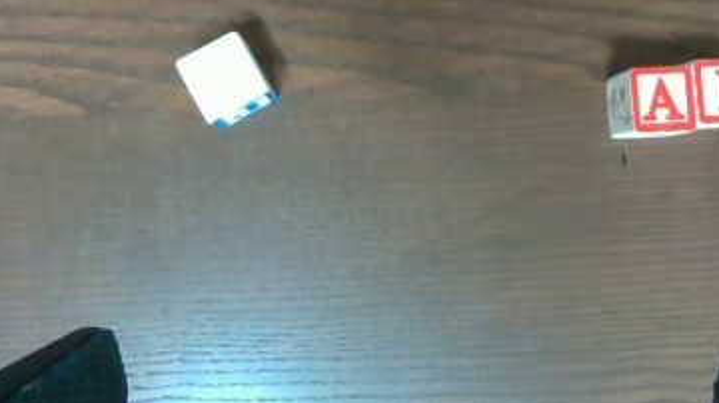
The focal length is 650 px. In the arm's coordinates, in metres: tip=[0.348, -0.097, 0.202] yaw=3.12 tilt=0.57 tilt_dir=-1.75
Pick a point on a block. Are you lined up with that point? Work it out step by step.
Block: at (220, 72)
Where the gripper would land: (363, 256)
Offset right in the image ≈ -0.064 m
Offset up in the image ≈ 0.079 m
Image right, in the arm's axes = (cos(yaw), sin(yaw)) = (cos(3.12), sin(3.12)) = (-1.000, 0.022)
Image up, in the arm's axes = (-sin(yaw), cos(yaw)) = (-0.022, -1.000)
Move = offset right · image right + offset up · image up = -0.064 · (-1.000, 0.022) + 0.079 · (-0.022, -1.000) = (0.062, -0.080) m
Goal = tip + move = (0.348, -0.097) + (0.062, -0.080) = (0.410, -0.177) m
Length of the move = √(0.062² + (-0.080)²) = 0.101 m
Lined up (within 0.02 m)? 0.101 ≥ 0.02, so no
